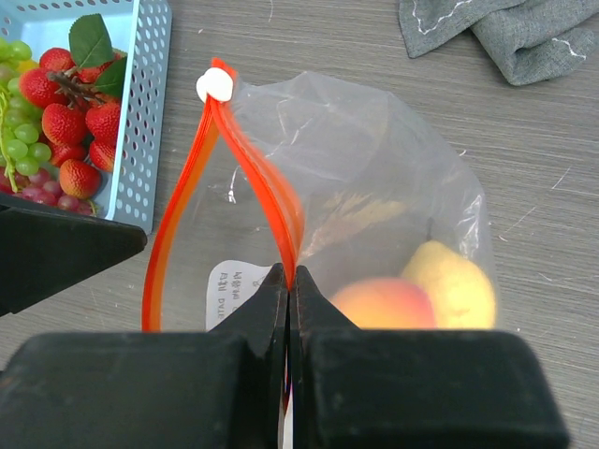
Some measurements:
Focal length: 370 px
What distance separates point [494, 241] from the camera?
~0.334 m
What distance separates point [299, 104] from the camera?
~0.376 m
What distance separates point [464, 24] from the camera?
~0.352 m
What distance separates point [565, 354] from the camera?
~0.309 m
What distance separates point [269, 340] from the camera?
~0.074 m
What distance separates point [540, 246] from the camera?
~0.329 m
